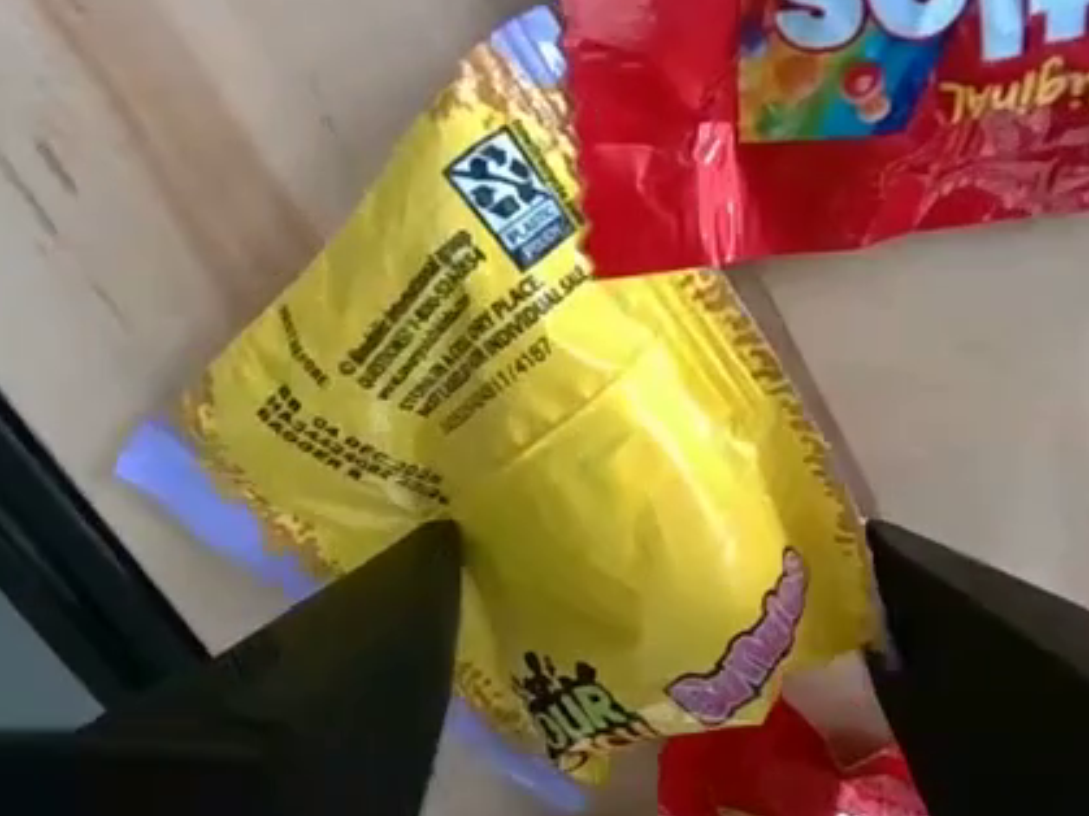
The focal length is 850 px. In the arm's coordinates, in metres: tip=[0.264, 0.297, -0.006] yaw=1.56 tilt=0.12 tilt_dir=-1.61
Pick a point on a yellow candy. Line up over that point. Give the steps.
Yellow candy: pixel (575, 466)
Going straight down, the gripper lands at: (672, 553)
Error right in the picture ≈ -0.009 m
Error up in the picture ≈ 0.021 m
Picture right, in the arm's axes = (cos(yaw), sin(yaw)) = (cos(1.56), sin(1.56)) = (0.011, 1.000)
Picture up, in the arm's axes = (-sin(yaw), cos(yaw)) = (-1.000, 0.011)
Move = error right × picture right + error up × picture up = -0.009 × (0.011, 1.000) + 0.021 × (-1.000, 0.011) = (-0.021, -0.009) m
Target = tip + move = (0.264, 0.297) + (-0.021, -0.009) = (0.243, 0.288) m
Length of the move = √((-0.021)² + (-0.009)²) = 0.023 m
Lined up already (within 0.02 m)? 0.023 ≥ 0.02, so no
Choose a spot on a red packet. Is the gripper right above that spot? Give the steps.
Red packet: pixel (913, 74)
Going straight down, the gripper lands at: (672, 553)
Error right in the picture ≈ 0.020 m
Error up in the picture ≈ 0.057 m
Picture right, in the arm's axes = (cos(yaw), sin(yaw)) = (cos(1.56), sin(1.56)) = (0.011, 1.000)
Picture up, in the arm's axes = (-sin(yaw), cos(yaw)) = (-1.000, 0.011)
Move = error right × picture right + error up × picture up = 0.020 × (0.011, 1.000) + 0.057 × (-1.000, 0.011) = (-0.057, 0.021) m
Target = tip + move = (0.264, 0.297) + (-0.057, 0.021) = (0.207, 0.318) m
Length of the move = √((-0.057)² + 0.021²) = 0.061 m
Lined up (within 0.02 m)? 0.061 ≥ 0.02, so no
